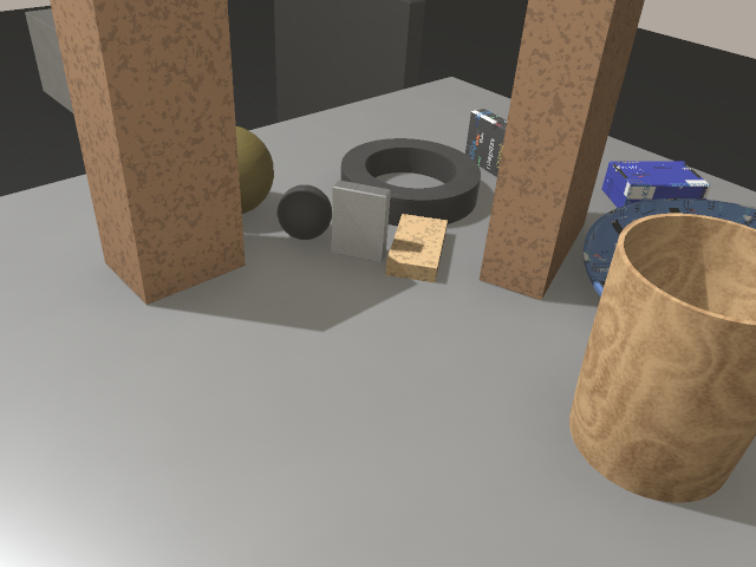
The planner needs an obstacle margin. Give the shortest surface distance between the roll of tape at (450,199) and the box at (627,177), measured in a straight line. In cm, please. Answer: 12
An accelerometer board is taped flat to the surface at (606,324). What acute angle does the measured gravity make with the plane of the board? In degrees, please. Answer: 1
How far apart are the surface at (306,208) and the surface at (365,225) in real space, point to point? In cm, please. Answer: 4
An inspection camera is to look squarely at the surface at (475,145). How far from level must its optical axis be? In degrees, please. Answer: 0
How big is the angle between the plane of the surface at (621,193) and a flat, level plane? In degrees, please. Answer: 90
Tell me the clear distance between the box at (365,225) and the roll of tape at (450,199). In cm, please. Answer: 4
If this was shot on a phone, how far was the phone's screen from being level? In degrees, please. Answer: 55
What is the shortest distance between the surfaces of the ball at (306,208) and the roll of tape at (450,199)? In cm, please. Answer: 3
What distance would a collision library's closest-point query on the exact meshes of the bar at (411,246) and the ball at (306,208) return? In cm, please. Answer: 5
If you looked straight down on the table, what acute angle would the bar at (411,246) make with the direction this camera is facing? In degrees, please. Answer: 9
